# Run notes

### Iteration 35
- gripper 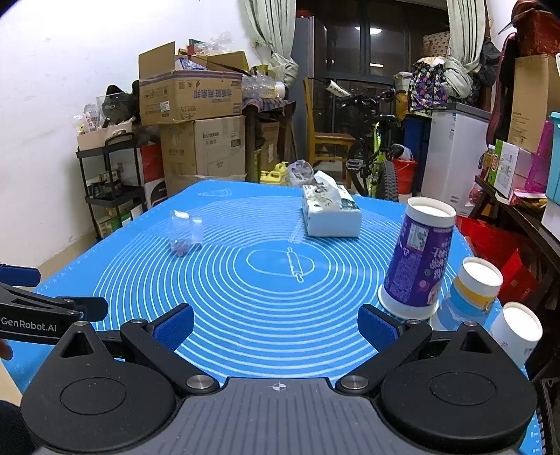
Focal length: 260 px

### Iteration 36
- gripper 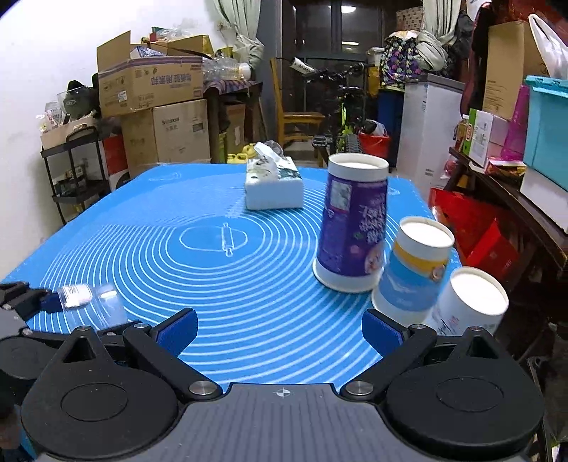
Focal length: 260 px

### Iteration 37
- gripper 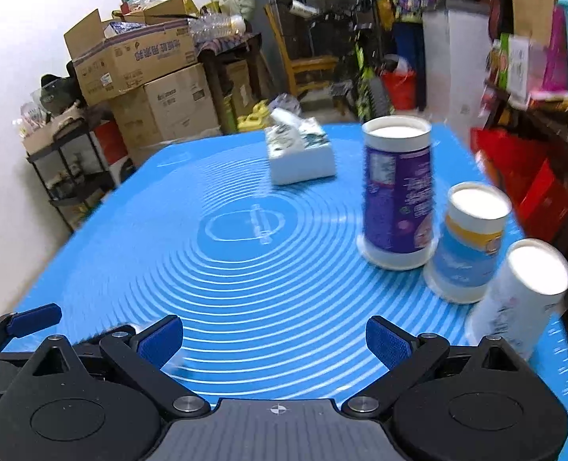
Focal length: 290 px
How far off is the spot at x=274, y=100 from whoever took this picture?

about 75.7 inches

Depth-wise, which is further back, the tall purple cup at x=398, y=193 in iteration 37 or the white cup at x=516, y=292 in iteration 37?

the tall purple cup

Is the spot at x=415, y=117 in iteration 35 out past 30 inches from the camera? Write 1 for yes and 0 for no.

1

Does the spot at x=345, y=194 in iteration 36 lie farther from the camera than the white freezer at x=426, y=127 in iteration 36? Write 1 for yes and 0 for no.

0

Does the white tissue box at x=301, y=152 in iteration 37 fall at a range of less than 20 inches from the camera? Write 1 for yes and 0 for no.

1

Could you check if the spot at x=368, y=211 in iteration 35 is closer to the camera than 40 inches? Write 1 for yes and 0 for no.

1

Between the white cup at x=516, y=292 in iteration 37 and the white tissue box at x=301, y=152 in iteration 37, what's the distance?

about 12.5 inches

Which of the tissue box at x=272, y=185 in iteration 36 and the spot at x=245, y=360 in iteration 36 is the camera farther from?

the tissue box at x=272, y=185 in iteration 36

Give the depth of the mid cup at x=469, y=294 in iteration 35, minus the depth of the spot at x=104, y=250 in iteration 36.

-4.8 inches

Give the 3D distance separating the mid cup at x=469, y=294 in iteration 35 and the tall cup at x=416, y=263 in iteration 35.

about 2.6 inches

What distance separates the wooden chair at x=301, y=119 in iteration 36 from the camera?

about 77.4 inches

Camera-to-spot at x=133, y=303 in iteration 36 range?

about 9.7 inches

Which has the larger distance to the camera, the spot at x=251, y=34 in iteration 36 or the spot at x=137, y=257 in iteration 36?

the spot at x=251, y=34 in iteration 36

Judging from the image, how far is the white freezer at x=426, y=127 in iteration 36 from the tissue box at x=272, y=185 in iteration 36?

about 49.1 inches

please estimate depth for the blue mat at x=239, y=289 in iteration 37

about 11.1 inches

